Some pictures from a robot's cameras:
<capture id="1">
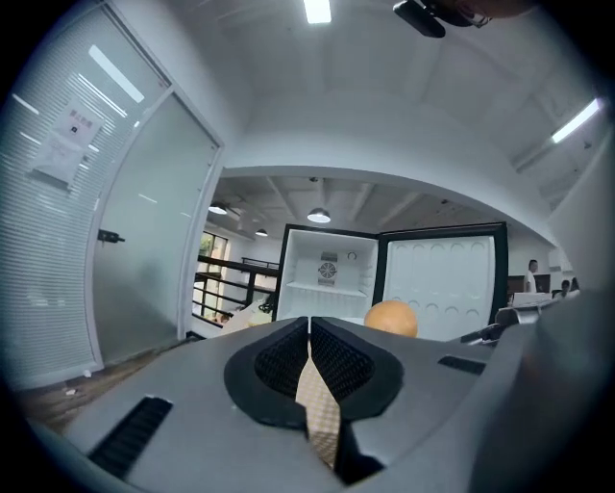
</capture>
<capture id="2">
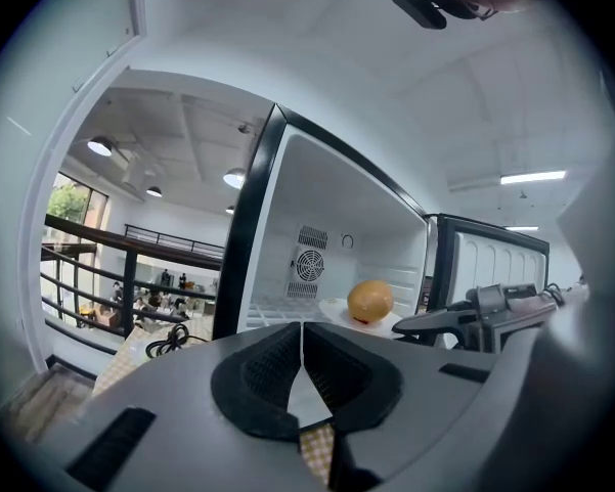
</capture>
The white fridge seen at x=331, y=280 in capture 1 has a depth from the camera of 77.6 cm.
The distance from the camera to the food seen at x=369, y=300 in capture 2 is 21.6 cm.
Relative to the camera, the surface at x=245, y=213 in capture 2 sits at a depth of 12.9 cm.
